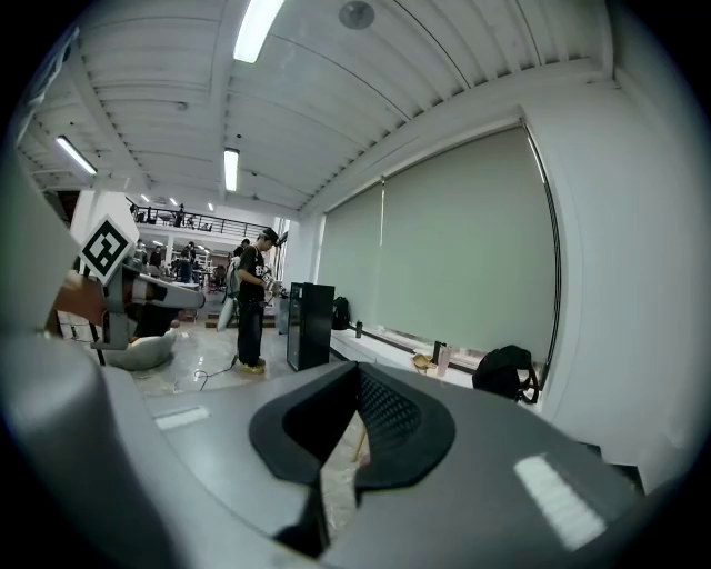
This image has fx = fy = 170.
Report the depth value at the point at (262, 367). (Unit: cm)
around 165 cm
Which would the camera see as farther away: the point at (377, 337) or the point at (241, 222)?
the point at (241, 222)
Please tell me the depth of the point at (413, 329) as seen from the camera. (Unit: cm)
around 158 cm
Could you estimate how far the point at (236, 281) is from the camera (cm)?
around 147 cm
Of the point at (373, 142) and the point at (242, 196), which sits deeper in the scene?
the point at (242, 196)
